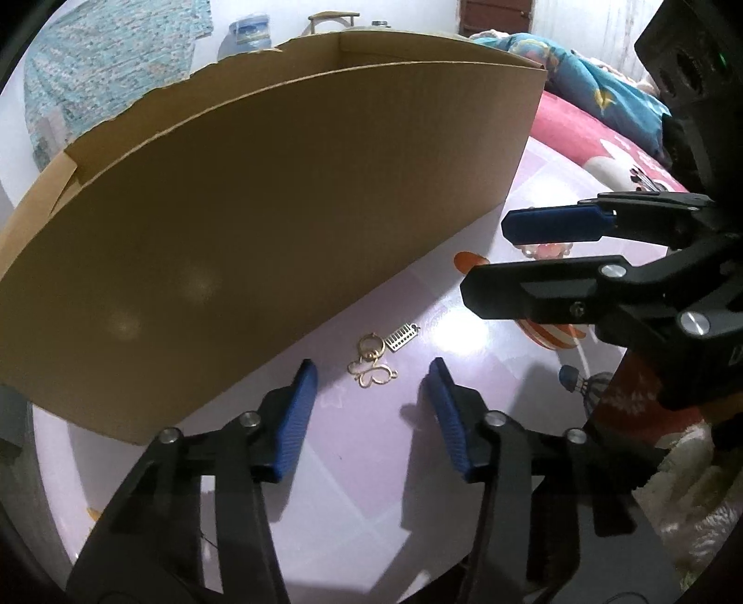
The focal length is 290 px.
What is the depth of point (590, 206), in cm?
8.6
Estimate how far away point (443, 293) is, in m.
0.15
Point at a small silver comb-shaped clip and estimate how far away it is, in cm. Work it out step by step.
Pixel: (400, 336)
Endpoints: (387, 346), (417, 325)
Span in the image = sqrt((417 - 387)^2 + (346 - 325)^2) = 37 px
Physical span: about 1.9 cm
Depth = focal length * physical span / span in the image = 290 * 1.9 / 37 = 14.9 cm
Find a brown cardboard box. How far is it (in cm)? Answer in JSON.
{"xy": [215, 221], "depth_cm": 6.3}
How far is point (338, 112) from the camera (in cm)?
6.3
